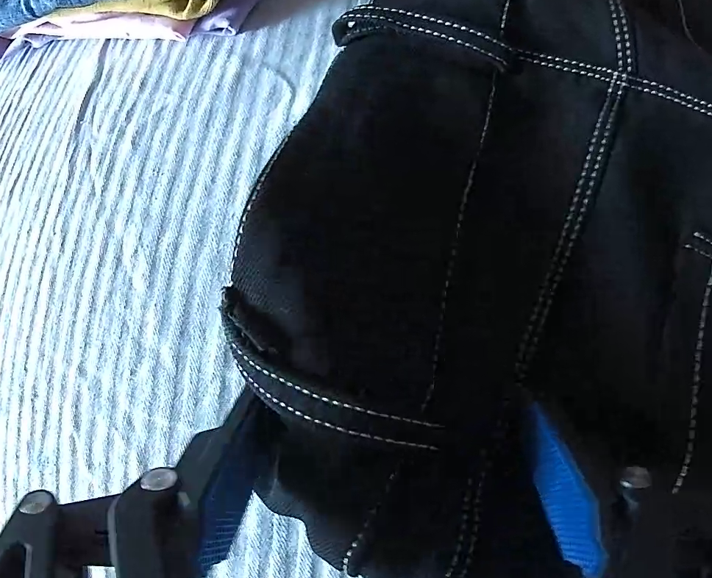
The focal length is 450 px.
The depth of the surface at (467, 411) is 4 inches.
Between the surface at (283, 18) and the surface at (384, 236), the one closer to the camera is the surface at (384, 236).
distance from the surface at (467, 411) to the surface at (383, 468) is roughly 1 inch
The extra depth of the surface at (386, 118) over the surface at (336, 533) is 1 inch.
